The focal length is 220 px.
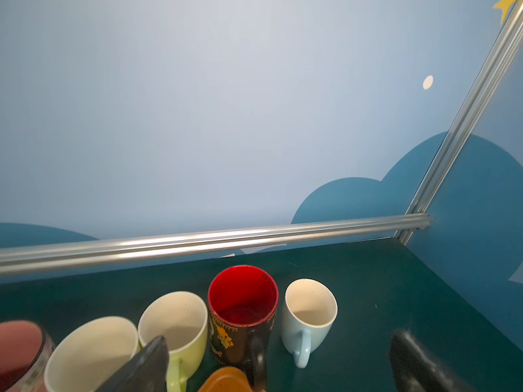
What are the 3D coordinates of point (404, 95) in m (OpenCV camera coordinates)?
(0.305, -0.198, 0.467)

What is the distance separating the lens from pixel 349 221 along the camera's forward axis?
0.562 meters

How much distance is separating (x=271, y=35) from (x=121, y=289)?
0.485m

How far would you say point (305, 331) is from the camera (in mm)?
281

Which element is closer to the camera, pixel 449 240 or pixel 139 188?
pixel 139 188

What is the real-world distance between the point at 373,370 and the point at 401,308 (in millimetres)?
173

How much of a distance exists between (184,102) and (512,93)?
0.685 metres

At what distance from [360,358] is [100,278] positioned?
0.506 metres

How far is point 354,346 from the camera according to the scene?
14.61 inches

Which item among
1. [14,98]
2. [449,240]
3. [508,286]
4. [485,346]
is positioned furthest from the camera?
[449,240]

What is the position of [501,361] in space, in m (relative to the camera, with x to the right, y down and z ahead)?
(0.474, 0.302, 0.371)

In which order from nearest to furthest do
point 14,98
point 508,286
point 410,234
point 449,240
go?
point 14,98, point 508,286, point 449,240, point 410,234

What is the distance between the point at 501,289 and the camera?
1.495 feet

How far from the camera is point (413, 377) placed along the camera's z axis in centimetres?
6.7

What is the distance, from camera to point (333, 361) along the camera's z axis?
344 millimetres

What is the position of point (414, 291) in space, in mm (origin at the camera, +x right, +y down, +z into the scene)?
(381, 221, 499)

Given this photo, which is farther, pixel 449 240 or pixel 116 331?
pixel 449 240

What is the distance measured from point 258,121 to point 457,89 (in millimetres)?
475

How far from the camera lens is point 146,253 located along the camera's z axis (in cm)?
40.4

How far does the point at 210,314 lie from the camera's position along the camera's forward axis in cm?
28.5

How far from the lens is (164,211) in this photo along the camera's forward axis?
17.22 inches

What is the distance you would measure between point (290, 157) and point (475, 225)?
1.659 feet
